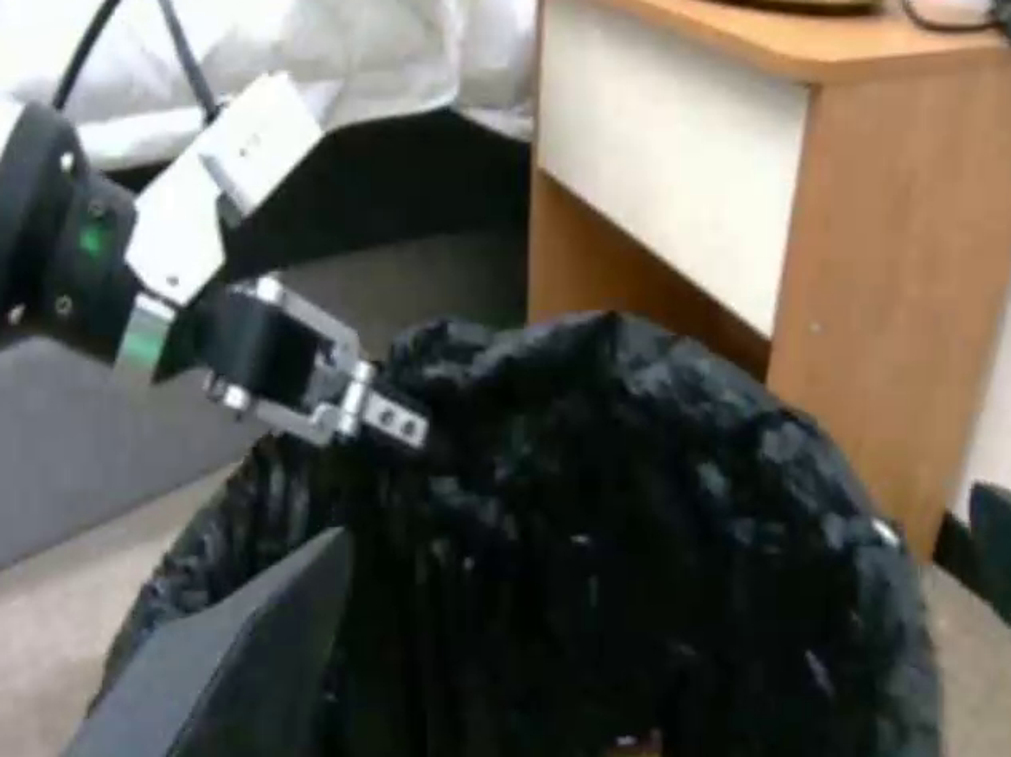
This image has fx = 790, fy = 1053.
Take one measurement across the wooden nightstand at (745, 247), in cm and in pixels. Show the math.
Real size ≈ 49.2 cm
Edge pixels: (533, 204), (1004, 301)
Size in pixels = √((1004 - 533)² + (301 - 204)²) = 481 px
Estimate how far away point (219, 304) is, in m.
0.292
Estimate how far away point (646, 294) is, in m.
1.005
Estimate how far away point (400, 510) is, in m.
0.373
